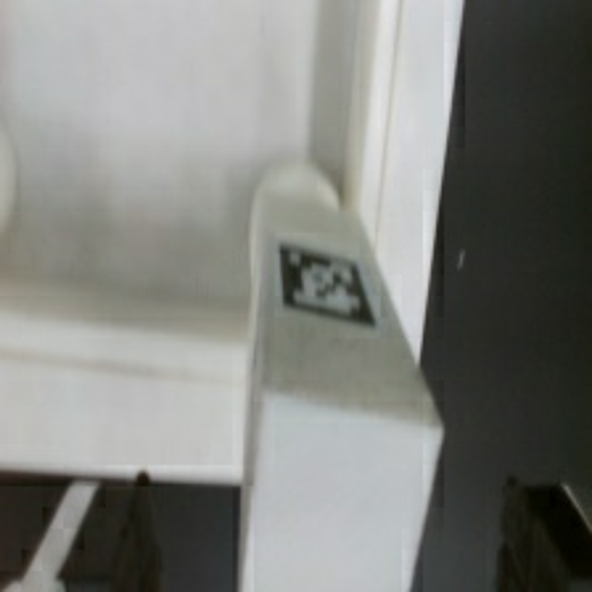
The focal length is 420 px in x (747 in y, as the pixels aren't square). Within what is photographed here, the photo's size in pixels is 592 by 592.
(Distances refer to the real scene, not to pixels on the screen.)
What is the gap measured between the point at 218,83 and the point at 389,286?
0.243 ft

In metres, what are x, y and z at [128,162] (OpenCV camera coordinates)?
(-0.062, -0.026, 0.150)

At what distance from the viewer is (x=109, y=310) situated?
0.477ft

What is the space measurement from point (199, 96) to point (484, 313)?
13.1cm

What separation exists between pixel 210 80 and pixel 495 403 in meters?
0.15

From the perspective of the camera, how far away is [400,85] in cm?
13.6

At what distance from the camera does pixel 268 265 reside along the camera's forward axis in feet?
0.31

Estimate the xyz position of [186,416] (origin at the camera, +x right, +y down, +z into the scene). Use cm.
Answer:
(-3.8, 2.3, 13.9)

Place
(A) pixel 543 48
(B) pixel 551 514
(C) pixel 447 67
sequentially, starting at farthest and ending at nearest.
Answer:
1. (A) pixel 543 48
2. (C) pixel 447 67
3. (B) pixel 551 514

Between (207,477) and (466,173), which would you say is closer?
(207,477)

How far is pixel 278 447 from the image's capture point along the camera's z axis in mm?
66

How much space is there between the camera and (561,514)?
0.07 metres

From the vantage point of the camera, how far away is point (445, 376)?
187 mm

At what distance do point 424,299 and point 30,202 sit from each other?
0.14 metres

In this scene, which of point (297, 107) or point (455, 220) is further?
point (455, 220)

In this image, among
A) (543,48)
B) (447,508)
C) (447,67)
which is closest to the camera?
(447,67)

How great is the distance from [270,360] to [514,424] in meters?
0.17

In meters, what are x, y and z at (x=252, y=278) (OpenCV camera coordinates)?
(-0.018, -0.003, 0.158)

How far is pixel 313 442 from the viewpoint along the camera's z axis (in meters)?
0.07

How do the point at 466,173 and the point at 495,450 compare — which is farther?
the point at 495,450

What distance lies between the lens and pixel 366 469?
6.9 cm

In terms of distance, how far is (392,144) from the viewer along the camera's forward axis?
13.8cm

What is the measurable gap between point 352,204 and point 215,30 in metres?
0.06
